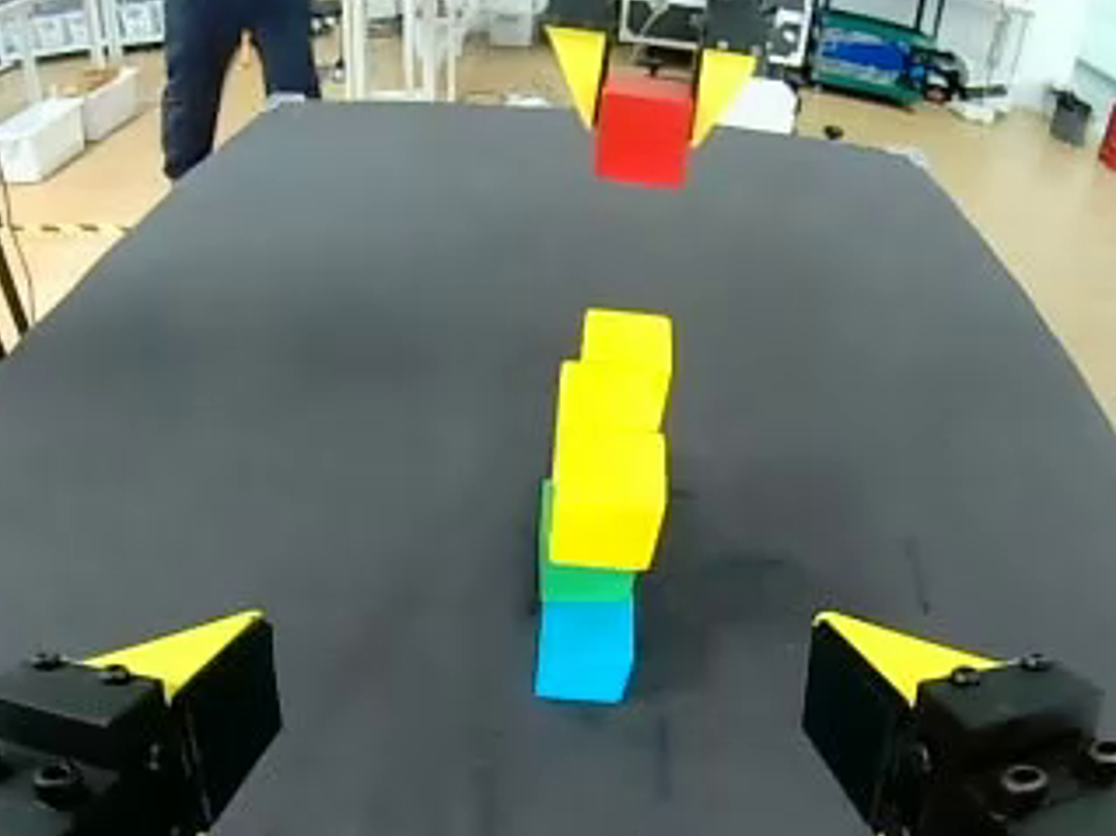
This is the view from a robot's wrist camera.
[INFO] the red cube @ [641, 138] breadth (mm): 31
[INFO] the yellow cube @ [610, 477]-the red cube @ [641, 138] closer to camera: yellow cube
[INFO] the yellow cube @ [610, 477] breadth (mm): 32
[INFO] depth of the small solid green cube @ [558, 582] (mm): 234
[INFO] the red cube @ [641, 138] ↔ the small solid green cube @ [558, 582] distance (mm): 151
